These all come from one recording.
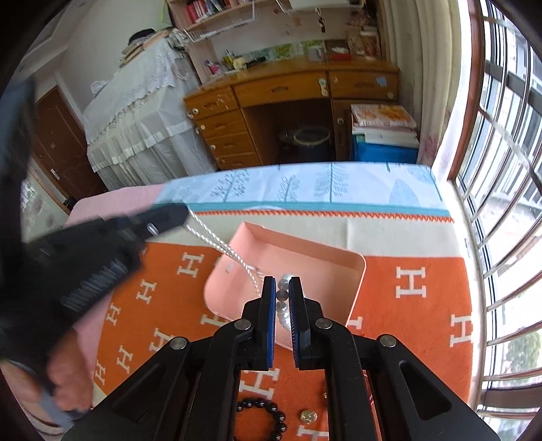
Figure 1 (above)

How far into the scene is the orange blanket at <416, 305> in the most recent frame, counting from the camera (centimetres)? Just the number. 21.3
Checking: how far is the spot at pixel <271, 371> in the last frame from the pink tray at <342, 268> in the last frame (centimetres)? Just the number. 16.3
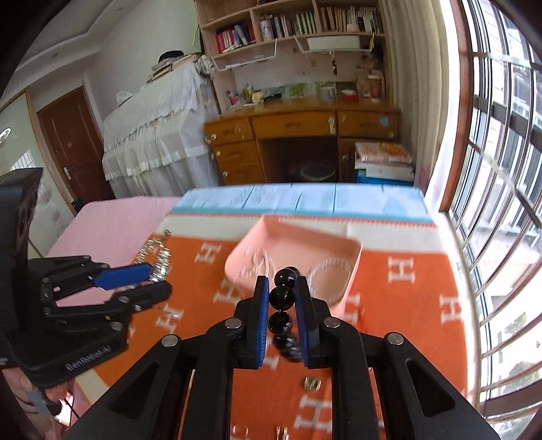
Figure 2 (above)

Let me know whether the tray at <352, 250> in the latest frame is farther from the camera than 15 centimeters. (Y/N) Y
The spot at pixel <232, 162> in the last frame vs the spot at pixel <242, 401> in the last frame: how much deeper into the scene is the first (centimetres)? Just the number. 116.0
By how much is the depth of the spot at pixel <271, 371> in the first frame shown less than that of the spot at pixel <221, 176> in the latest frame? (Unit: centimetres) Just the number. 134.0
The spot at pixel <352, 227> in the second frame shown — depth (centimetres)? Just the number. 37.1
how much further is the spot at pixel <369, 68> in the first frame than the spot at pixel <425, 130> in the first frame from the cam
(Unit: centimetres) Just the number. 14.4
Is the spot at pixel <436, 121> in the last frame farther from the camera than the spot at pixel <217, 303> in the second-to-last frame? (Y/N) Y
